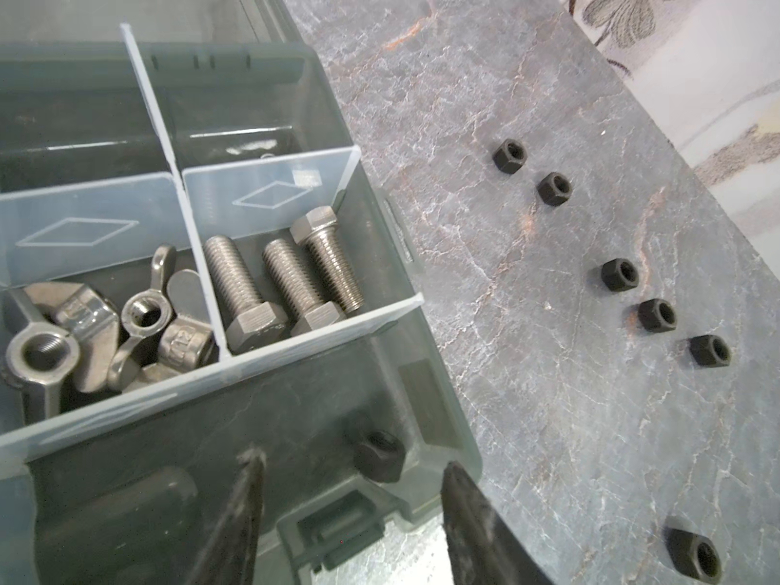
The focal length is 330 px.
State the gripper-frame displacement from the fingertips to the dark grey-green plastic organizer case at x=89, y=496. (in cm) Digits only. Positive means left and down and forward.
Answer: [+9.6, +3.0, +1.5]
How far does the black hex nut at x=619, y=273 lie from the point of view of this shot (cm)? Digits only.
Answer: 23.2
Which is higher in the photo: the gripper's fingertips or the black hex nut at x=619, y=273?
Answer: the black hex nut at x=619, y=273
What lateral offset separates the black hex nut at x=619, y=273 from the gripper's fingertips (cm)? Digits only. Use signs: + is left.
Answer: -19.2
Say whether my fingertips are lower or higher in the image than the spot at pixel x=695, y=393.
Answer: lower
